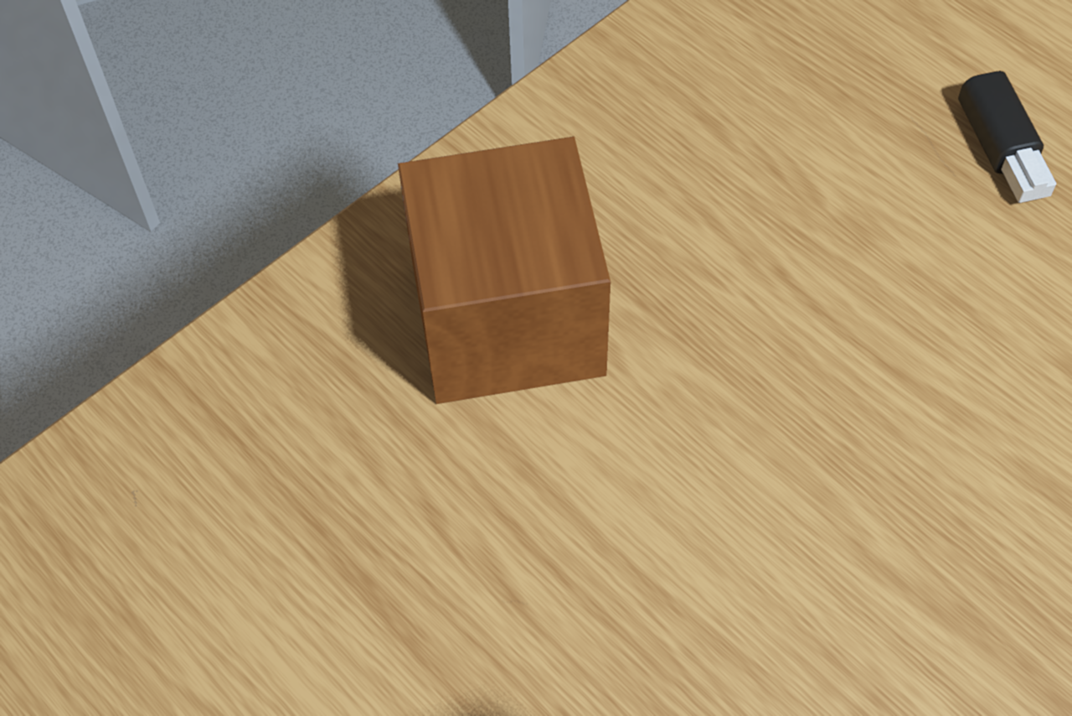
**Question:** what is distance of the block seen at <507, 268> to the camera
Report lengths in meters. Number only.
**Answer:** 0.445

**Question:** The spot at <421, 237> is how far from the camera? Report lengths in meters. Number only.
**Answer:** 0.451

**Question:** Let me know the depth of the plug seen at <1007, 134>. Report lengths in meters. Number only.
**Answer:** 0.518

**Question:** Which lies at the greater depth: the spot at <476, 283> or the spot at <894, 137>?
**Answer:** spot at <894, 137>

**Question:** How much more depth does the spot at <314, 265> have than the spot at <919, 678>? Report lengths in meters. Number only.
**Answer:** 0.077

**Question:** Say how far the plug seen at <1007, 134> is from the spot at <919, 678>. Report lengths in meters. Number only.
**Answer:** 0.191

